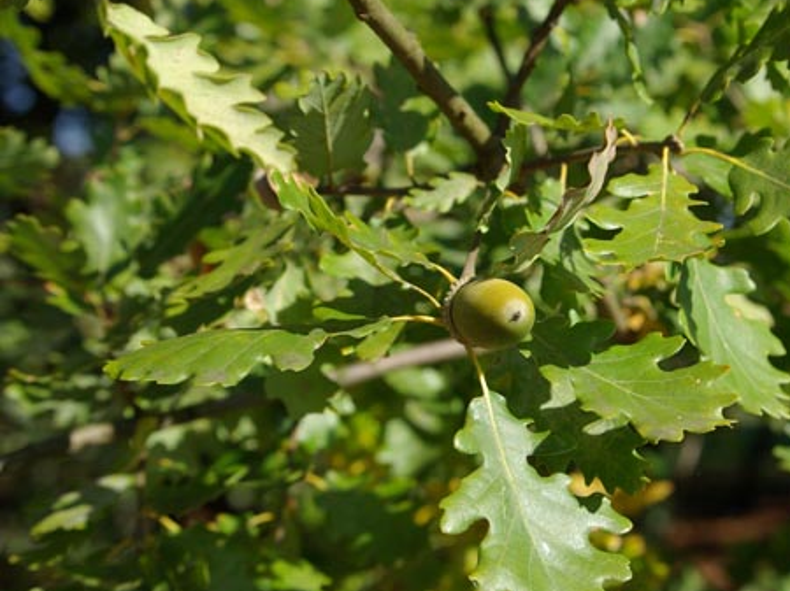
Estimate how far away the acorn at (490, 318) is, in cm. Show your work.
Opposite edges: (444, 314), (535, 314)
Real size ~ 2.2 cm
Apparent size = 535 - 444 = 91 px
Focal length ~ 2090 px
Depth = focal length * real size / apparent size = 2090 * 2.2 / 91 = 50.5 cm
